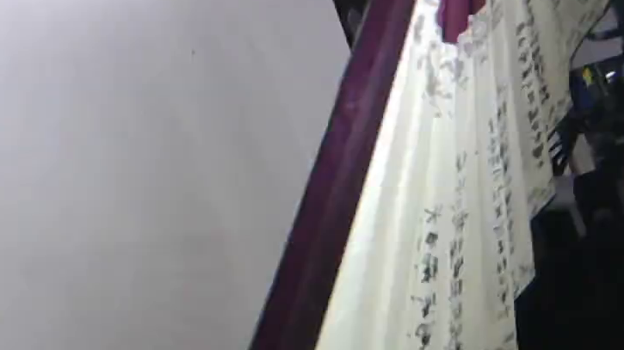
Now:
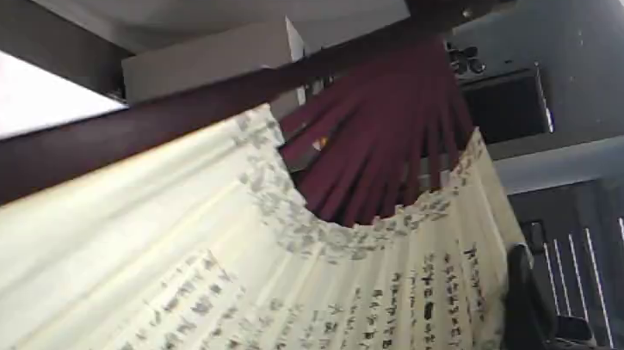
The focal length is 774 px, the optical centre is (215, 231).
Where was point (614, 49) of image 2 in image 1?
out of view
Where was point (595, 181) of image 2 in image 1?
out of view
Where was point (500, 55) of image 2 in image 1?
out of view
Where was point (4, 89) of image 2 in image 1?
out of view
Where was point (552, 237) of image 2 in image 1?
out of view
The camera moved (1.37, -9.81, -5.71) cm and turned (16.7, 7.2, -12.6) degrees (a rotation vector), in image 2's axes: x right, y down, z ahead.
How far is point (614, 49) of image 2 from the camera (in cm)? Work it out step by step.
Same point in image 1: out of view, so can't triangulate
Depth: about 593.6 cm
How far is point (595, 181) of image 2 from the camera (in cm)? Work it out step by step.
Same point in image 1: out of view, so can't triangulate
Depth: about 628.5 cm
